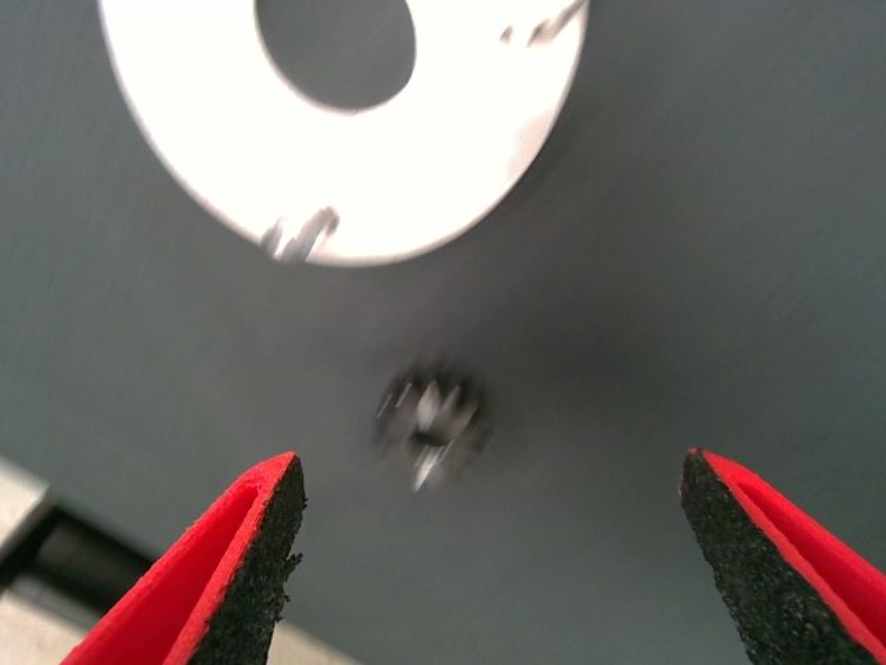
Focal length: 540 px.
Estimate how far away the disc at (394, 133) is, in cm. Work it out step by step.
Actual span ≈ 13.0 cm
Edges: (144, 133), (547, 133)
Span in the image = 547 - 144 = 403 px
Depth = focal length × actual span / span in the image = 540 × 13.0 / 403 = 17.4 cm
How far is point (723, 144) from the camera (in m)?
0.161
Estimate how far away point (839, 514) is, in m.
0.221
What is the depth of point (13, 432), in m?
0.246
